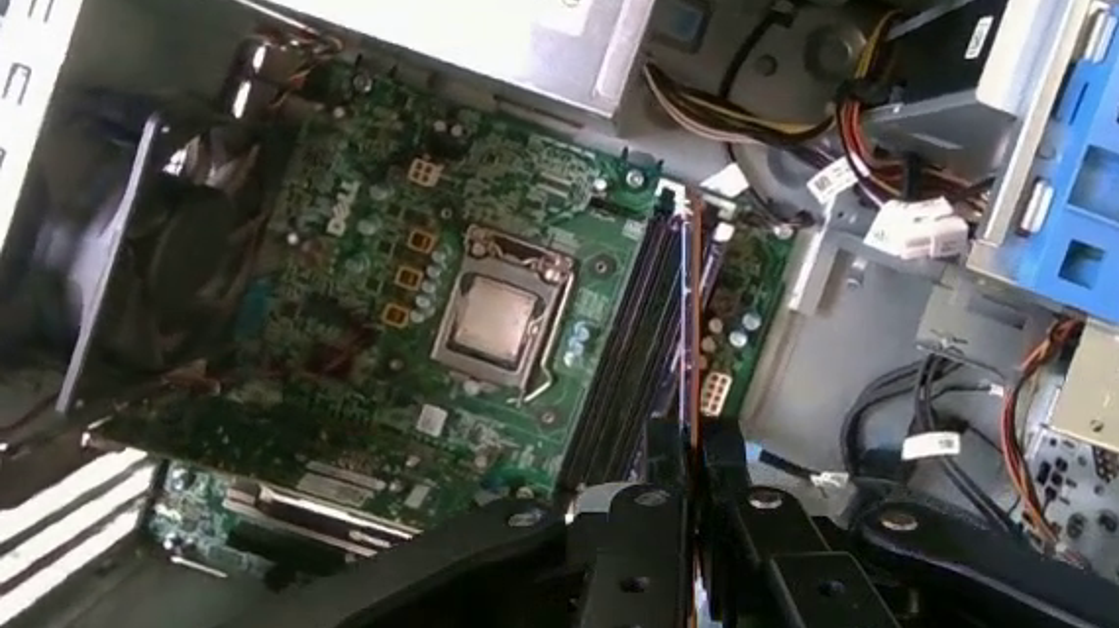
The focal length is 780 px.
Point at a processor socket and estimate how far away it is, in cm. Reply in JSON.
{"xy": [507, 303], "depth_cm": 35.5}
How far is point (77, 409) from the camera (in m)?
0.222
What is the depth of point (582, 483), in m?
0.360
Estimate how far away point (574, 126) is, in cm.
36.2
